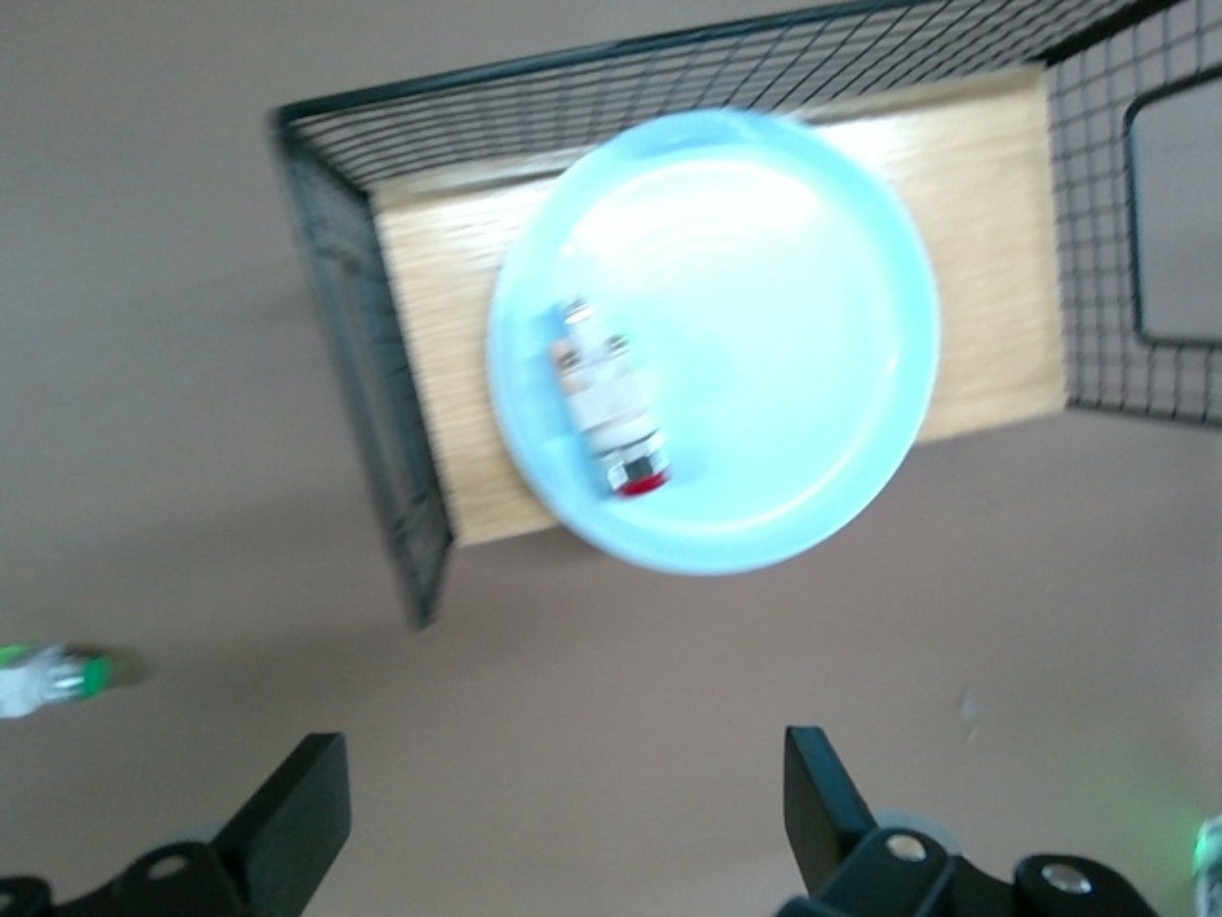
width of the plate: 7.2 inches
